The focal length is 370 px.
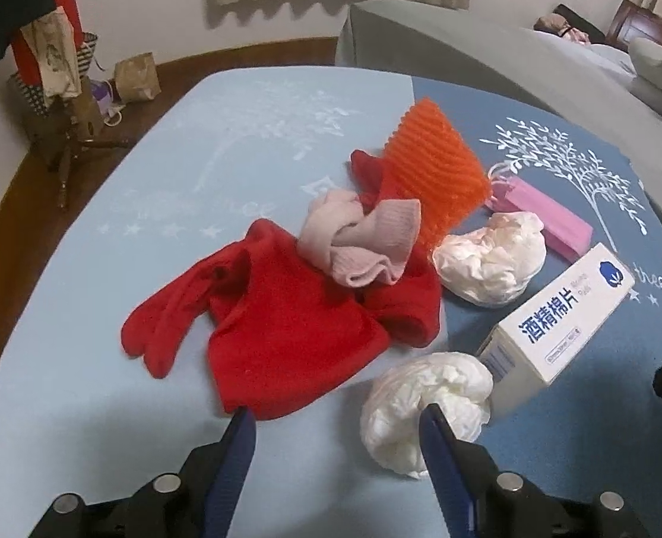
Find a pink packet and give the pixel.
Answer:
[544, 213]

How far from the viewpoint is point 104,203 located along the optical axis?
25.1 cm

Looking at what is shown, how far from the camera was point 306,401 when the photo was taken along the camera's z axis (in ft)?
0.50

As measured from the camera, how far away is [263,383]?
146mm

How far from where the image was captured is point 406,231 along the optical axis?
6.28 inches

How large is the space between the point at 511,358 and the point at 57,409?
222mm

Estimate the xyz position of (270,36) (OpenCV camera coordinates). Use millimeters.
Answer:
(-345, -1351, 1766)

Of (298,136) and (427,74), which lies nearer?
(298,136)

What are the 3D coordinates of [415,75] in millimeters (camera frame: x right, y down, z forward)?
(286, -687, 1122)

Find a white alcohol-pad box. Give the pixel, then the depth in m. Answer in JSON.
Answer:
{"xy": [557, 322], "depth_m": 0.129}

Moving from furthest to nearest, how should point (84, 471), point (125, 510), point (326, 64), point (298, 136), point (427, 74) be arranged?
point (326, 64), point (427, 74), point (298, 136), point (84, 471), point (125, 510)

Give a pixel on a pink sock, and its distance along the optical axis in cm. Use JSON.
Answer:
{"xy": [367, 240], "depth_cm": 16.3}

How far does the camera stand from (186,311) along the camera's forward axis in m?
0.17

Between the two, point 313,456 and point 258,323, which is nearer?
point 313,456

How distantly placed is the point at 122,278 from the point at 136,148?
0.573ft

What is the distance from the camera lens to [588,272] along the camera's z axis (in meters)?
0.15

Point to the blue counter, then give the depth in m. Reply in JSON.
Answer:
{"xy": [99, 448], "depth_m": 0.134}

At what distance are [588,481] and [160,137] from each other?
16.88 inches

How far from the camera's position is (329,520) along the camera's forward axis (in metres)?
0.12

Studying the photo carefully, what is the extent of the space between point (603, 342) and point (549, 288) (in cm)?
9.9

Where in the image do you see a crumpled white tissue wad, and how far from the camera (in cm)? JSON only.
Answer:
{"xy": [396, 413], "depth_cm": 12.2}

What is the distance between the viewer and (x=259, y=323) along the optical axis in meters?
0.16
